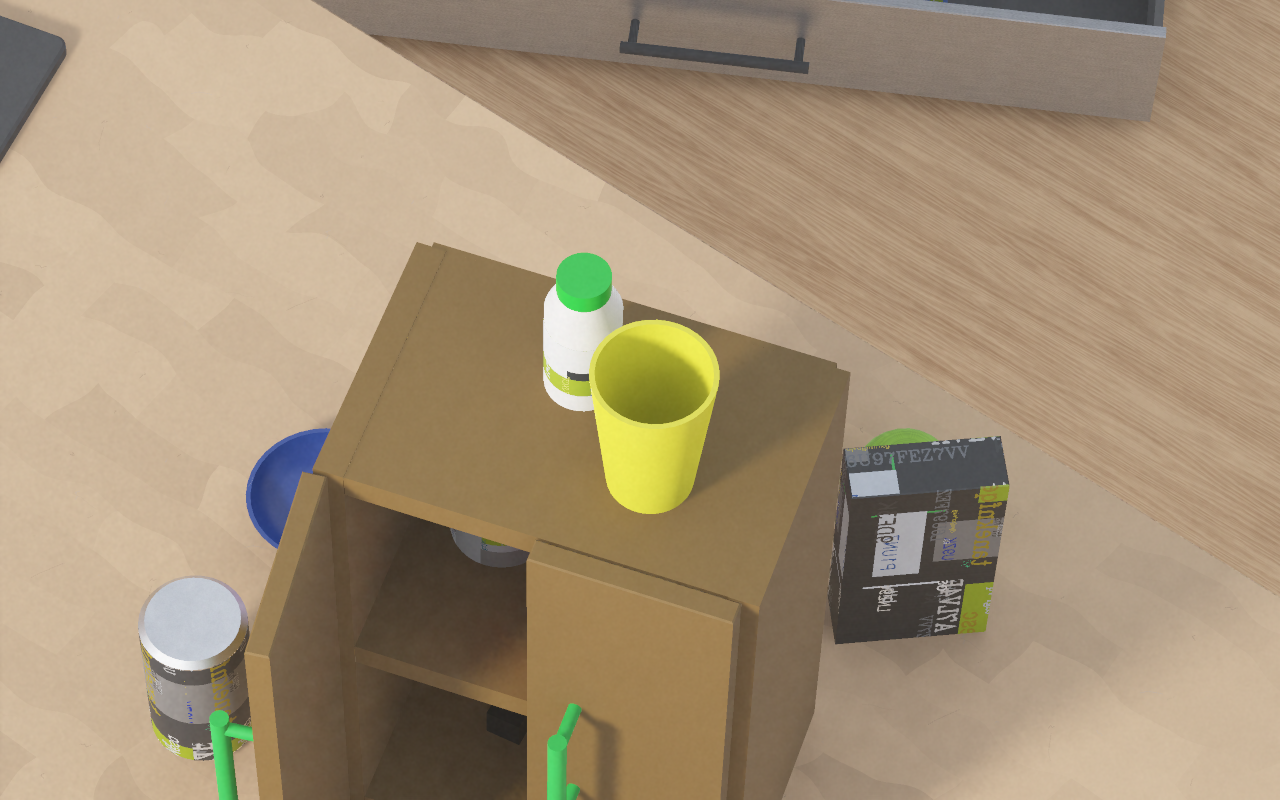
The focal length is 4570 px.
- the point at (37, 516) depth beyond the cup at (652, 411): 0.44 meters
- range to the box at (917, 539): 2.78 meters
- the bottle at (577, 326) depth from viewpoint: 2.45 meters
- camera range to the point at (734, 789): 2.63 meters
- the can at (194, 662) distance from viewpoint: 2.73 meters
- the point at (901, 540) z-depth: 2.78 meters
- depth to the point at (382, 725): 2.79 meters
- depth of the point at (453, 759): 2.81 meters
